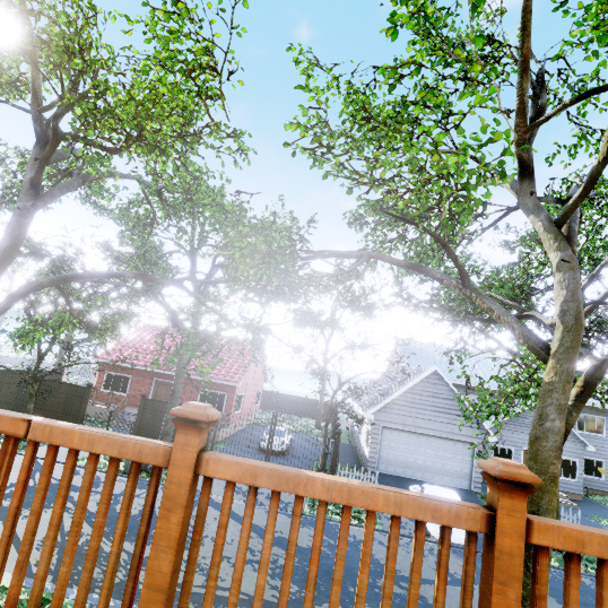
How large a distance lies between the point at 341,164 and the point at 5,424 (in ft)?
19.0

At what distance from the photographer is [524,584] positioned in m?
5.29

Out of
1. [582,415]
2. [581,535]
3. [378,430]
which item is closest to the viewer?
[581,535]

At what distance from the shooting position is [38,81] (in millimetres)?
9340

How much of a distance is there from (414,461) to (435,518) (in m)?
20.7

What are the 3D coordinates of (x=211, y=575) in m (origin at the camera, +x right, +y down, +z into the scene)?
(-0.31, 0.92, 1.20)

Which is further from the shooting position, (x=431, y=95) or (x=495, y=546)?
(x=431, y=95)

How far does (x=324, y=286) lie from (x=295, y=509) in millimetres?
10359

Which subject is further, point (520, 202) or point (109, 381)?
point (109, 381)

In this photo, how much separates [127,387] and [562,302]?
26113mm

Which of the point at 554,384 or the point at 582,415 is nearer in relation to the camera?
the point at 554,384

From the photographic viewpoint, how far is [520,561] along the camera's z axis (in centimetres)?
111

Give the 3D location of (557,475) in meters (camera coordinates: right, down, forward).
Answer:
(3.88, 2.63, 5.47)

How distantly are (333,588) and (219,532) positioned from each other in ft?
1.37

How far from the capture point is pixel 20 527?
962cm

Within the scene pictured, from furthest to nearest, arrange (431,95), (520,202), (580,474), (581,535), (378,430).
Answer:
(580,474) → (378,430) → (520,202) → (431,95) → (581,535)

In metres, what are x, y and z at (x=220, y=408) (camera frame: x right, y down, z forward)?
(-5.64, 7.15, 24.44)

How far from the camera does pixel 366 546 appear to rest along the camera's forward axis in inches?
46.5

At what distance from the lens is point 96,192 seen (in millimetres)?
7838

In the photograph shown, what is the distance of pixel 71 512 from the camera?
10871 millimetres

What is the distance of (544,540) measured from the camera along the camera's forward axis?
44.4 inches

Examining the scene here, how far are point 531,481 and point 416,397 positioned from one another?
20.3 meters

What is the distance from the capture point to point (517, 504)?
3.76ft
